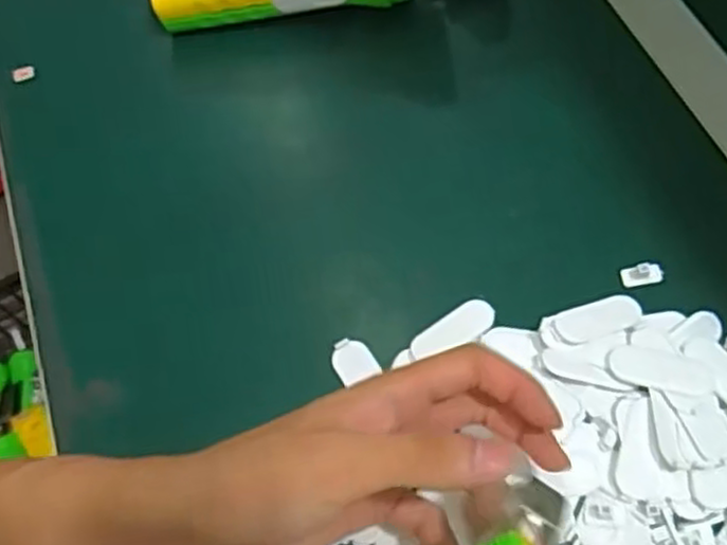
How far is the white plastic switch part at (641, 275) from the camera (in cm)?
40.0
